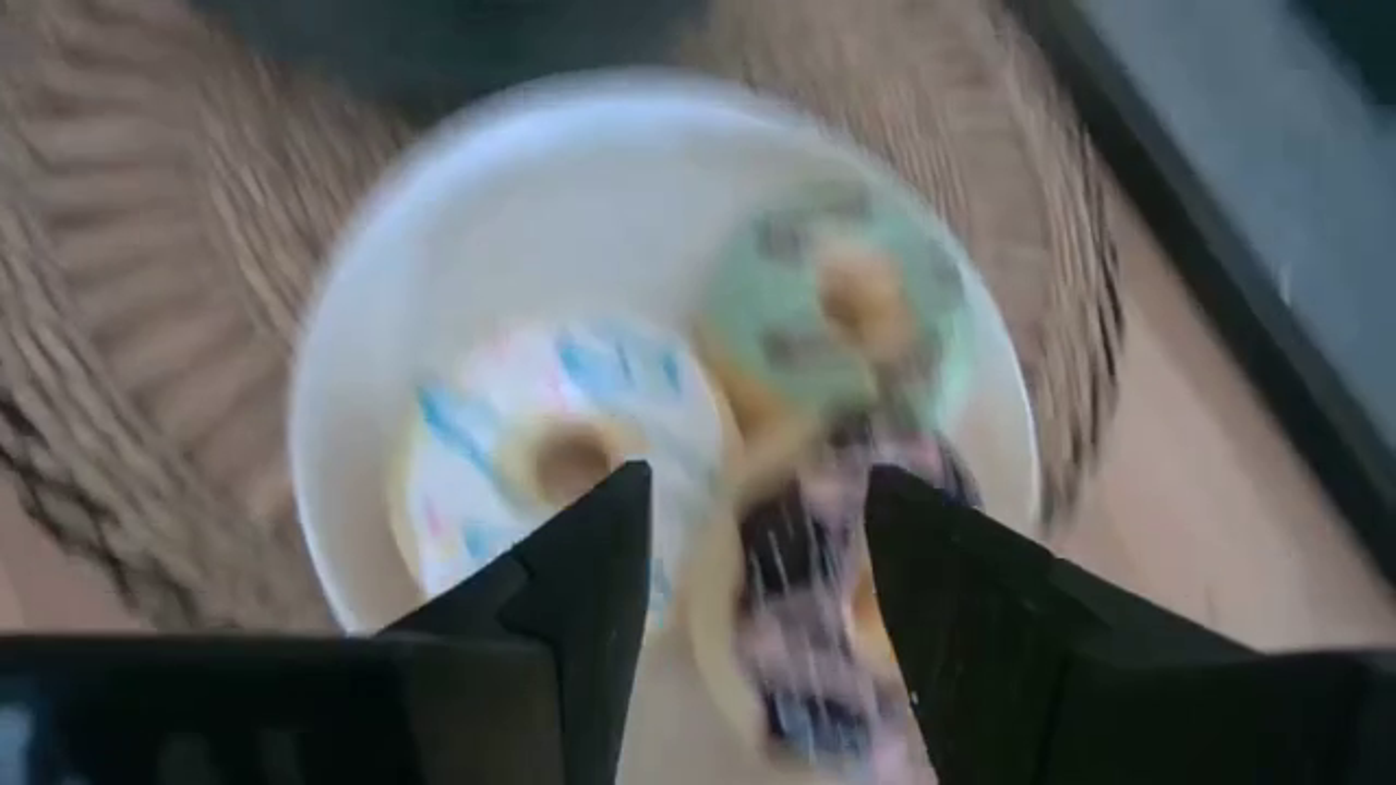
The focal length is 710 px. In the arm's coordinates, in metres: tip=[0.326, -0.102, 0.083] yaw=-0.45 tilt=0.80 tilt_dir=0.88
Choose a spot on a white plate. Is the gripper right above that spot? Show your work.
White plate: at (559, 208)
Going straight down, the gripper lands at: (708, 555)
Error right in the picture ≈ -0.035 m
Error up in the picture ≈ 0.105 m
Picture right, in the arm's axes = (cos(yaw), sin(yaw)) = (cos(-0.45), sin(-0.45)) = (0.900, -0.435)
Picture up, in the arm's axes = (-sin(yaw), cos(yaw)) = (0.435, 0.900)
Move = error right × picture right + error up × picture up = -0.035 × (0.900, -0.435) + 0.105 × (0.435, 0.900) = (0.014, 0.110) m
New position = tip + move = (0.326, -0.102) + (0.014, 0.110) = (0.340, 0.008) m
Distance to move = √(0.014² + 0.110²) = 0.111 m
Lined up (within 0.02 m)? 0.111 ≥ 0.02, so no
